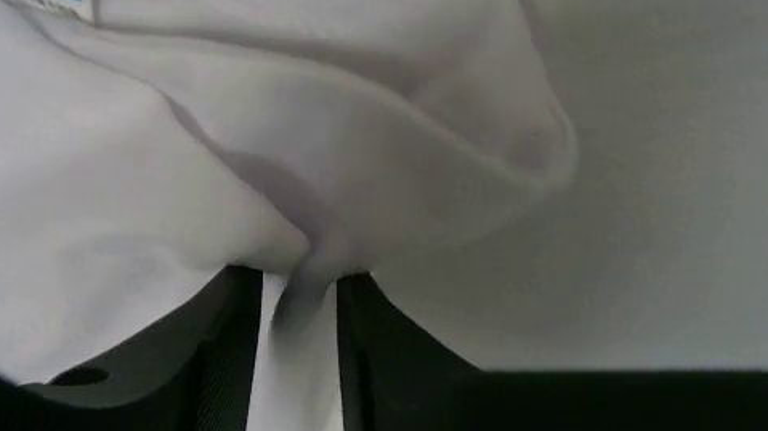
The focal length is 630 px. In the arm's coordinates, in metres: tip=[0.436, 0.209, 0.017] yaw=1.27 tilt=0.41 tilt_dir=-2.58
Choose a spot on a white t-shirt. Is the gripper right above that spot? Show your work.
White t-shirt: at (55, 149)
Where the gripper would land: (299, 258)
Offset right in the picture ≈ -0.059 m
Offset up in the picture ≈ 0.021 m
Picture right, in the arm's axes = (cos(yaw), sin(yaw)) = (cos(1.27), sin(1.27)) = (0.296, 0.955)
Picture up, in the arm's axes = (-sin(yaw), cos(yaw)) = (-0.955, 0.296)
Move = offset right × picture right + offset up × picture up = -0.059 × (0.296, 0.955) + 0.021 × (-0.955, 0.296) = (-0.038, -0.050) m
Goal = tip + move = (0.436, 0.209) + (-0.038, -0.050) = (0.398, 0.159) m
Length of the move = √((-0.038)² + (-0.050)²) = 0.063 m
Lined up (within 0.02 m)? 0.063 ≥ 0.02, so no
